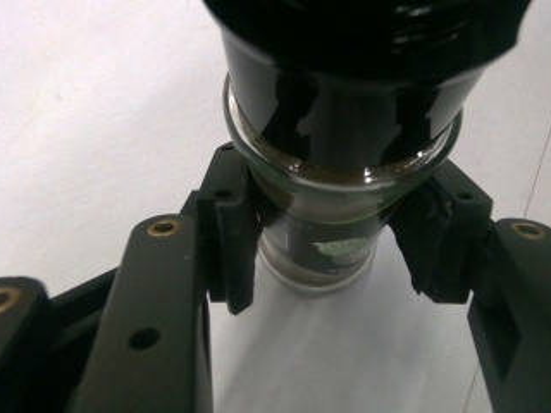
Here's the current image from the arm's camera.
What's the depth to the point at column 219, row 308?
=> 12.6 cm
Could you estimate how far the point at column 135, row 150 is from the camera?
=> 15.5 cm
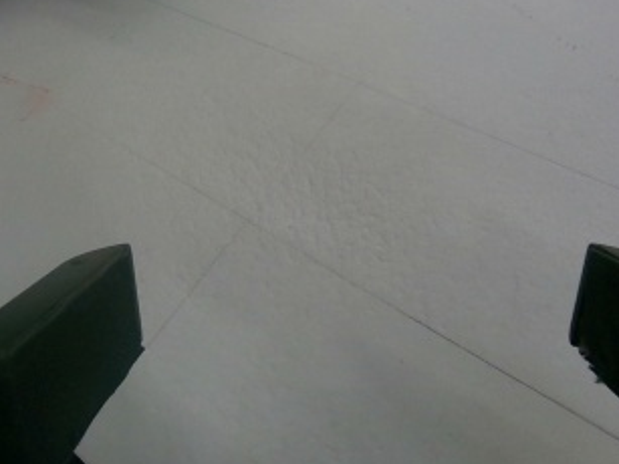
What's the depth to the point at column 319, row 239?
=> 18.8 cm
Could you estimate how far the point at column 414, row 366 is from the camera?
=> 16.1 cm
